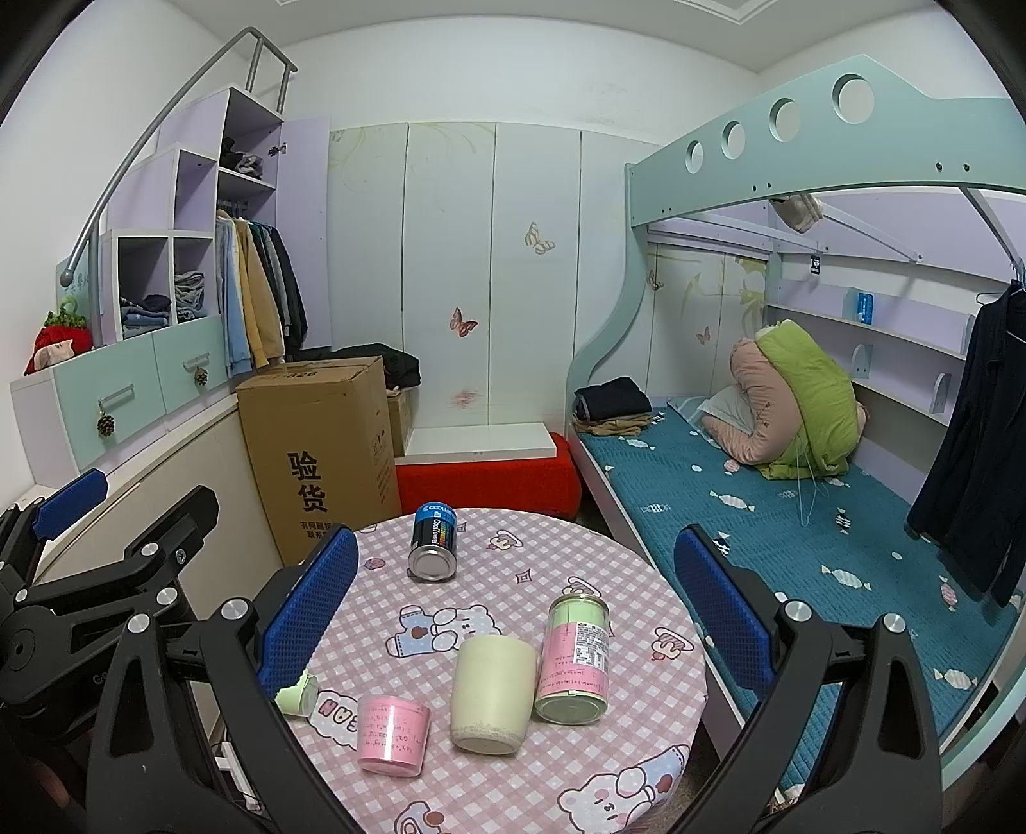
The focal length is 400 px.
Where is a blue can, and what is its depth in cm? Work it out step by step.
Position in the image: (435, 543)
Edge pixels: (410, 542), (456, 542)
Apparent size = 456 - 410 = 46 px
Actual size ~ 6.1 cm
Depth = focal length * actual size / apparent size = 400 * 6.1 / 46 = 53.0 cm
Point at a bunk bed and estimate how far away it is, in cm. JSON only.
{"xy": [770, 514], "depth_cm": 105.1}
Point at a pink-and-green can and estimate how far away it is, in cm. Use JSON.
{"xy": [574, 658], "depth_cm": 31.1}
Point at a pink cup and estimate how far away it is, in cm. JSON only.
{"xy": [392, 735], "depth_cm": 24.1}
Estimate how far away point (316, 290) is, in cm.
153.6
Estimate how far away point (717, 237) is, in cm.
165.1
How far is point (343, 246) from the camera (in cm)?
154.5
